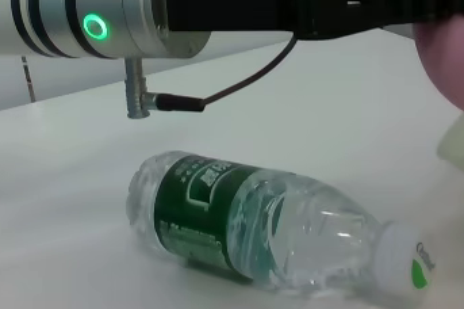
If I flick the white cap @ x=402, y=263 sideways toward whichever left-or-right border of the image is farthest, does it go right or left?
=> left
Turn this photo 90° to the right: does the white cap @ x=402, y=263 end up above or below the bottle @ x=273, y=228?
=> below
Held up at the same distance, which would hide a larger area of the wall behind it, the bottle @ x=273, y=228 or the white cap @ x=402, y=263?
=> the bottle
